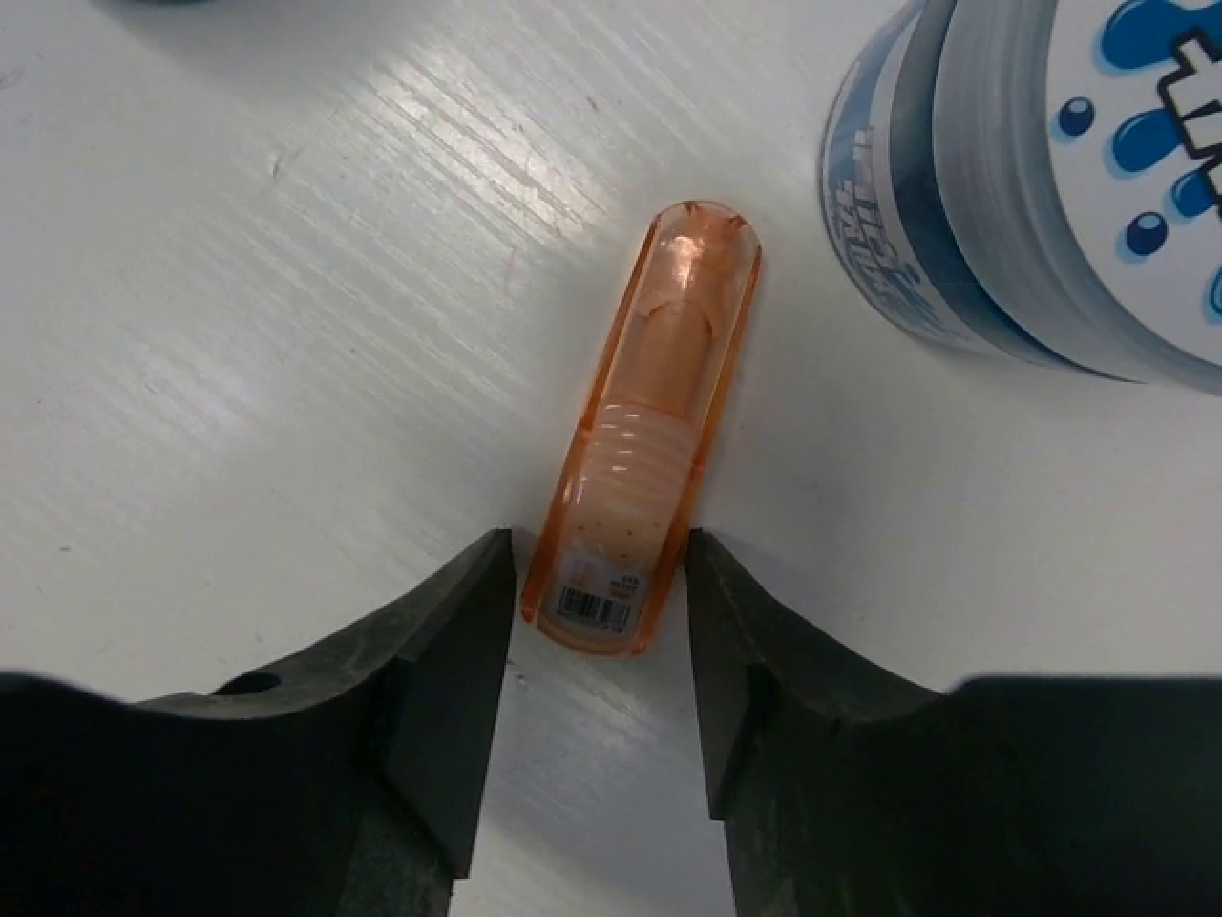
Input: The round blue-patterned tub and the orange capsule: which one is nearer to the camera?
Output: The round blue-patterned tub.
Input: Can the hand, opened 6 centimeters, get around the orange capsule?
Output: Yep.
Input: What's the overall length of the orange capsule?
Output: 8.6 centimeters.
